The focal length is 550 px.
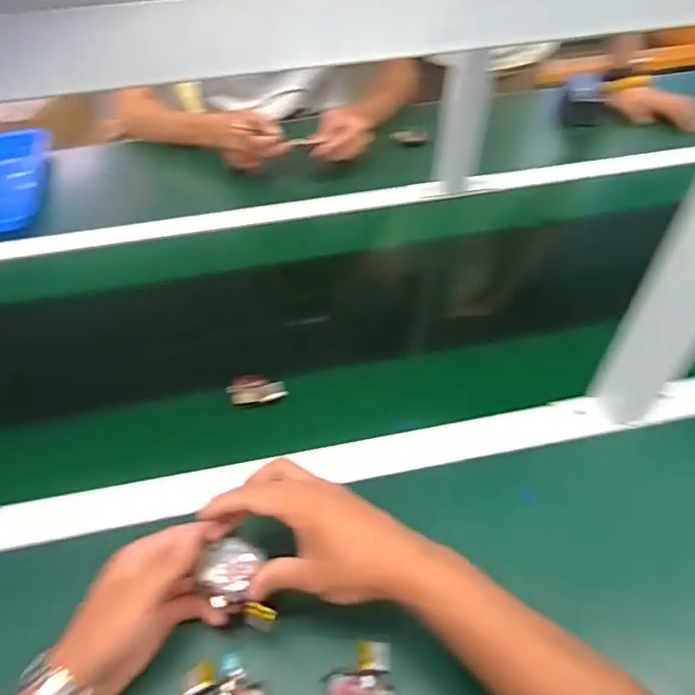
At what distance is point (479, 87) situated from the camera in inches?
29.45

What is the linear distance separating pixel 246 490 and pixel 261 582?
0.07m

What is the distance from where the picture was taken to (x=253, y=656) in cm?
42.2

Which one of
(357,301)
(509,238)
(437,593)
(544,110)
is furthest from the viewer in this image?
(357,301)

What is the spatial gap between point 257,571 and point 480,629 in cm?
15.4

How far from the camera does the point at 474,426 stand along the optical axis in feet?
1.92

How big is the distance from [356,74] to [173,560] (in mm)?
1001

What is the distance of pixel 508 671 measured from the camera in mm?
346

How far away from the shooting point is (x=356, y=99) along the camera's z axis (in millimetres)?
1116

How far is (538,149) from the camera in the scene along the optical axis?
111.1cm

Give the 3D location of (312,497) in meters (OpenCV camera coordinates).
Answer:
(-0.026, 0.104, 0.391)

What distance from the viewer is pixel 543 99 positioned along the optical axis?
106.1 centimetres

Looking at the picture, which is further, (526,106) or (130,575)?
(526,106)

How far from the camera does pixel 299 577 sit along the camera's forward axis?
38.8cm

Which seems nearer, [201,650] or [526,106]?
[201,650]

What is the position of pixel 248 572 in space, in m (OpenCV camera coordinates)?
(-0.072, 0.161, 0.401)

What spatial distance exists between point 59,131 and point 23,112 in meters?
0.14

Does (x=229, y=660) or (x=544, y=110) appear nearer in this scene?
(x=229, y=660)

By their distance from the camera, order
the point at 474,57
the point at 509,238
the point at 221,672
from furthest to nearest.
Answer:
the point at 509,238
the point at 474,57
the point at 221,672

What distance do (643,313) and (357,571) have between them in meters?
0.33

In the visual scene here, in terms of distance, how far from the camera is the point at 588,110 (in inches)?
40.71

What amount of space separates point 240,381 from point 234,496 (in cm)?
21.3

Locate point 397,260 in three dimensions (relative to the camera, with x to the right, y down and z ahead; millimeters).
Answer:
(111, -200, 1265)
